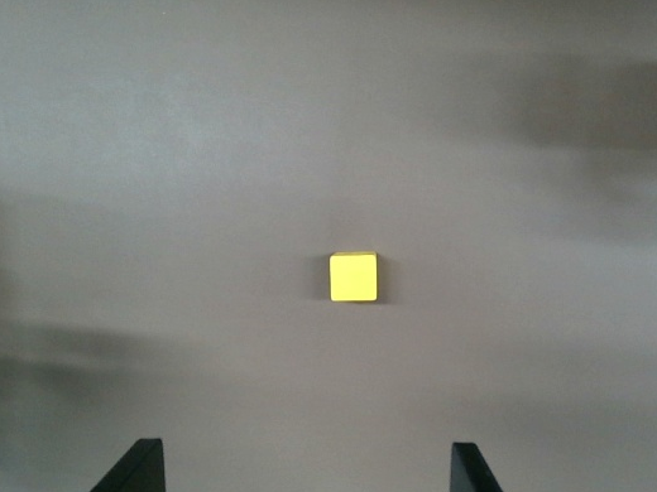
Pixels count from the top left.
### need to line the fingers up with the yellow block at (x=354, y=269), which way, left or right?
Right.

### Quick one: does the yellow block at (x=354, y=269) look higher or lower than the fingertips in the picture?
Higher.

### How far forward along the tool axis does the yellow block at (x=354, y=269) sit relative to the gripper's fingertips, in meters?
0.372m.

